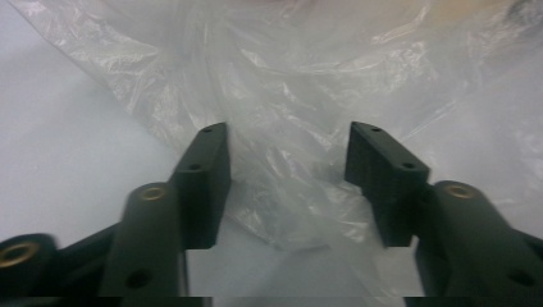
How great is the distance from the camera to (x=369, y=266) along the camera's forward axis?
0.281 ft

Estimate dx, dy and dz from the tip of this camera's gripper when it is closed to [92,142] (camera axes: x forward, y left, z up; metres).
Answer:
(0.008, 0.088, 0.007)

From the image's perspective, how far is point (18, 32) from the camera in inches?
5.88

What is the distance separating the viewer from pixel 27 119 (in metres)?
0.126

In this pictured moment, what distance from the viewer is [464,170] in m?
0.105

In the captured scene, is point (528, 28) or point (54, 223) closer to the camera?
point (54, 223)

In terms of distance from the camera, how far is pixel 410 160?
7.9 cm

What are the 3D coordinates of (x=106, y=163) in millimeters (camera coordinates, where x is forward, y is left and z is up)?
(116, 69, -4)

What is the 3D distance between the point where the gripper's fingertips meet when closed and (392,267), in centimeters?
5.1

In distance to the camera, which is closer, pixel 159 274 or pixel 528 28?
pixel 159 274

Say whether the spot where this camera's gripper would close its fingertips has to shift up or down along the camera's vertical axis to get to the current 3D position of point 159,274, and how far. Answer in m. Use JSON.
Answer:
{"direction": "down", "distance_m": 0.020}

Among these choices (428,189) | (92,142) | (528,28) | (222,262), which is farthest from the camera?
(528,28)

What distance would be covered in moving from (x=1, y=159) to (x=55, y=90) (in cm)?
3.8

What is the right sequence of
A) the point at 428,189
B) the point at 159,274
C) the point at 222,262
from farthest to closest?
1. the point at 222,262
2. the point at 428,189
3. the point at 159,274

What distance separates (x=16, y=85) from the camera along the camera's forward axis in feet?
0.442

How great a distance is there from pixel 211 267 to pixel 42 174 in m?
0.082

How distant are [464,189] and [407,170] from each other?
16 millimetres

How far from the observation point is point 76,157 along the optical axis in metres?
0.117

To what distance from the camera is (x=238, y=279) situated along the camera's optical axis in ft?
0.313

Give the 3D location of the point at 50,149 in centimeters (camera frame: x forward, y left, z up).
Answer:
(11.9, 9.5, 0.2)

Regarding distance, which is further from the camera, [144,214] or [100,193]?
[100,193]

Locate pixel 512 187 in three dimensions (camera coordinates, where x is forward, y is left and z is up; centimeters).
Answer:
(9.9, -8.7, -1.2)

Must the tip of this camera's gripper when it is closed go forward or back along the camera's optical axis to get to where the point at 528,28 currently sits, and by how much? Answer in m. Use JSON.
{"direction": "forward", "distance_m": 0.036}

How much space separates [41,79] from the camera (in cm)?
13.6

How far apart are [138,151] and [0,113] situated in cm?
7.1

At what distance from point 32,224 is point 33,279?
73 mm

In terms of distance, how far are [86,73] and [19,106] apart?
35mm
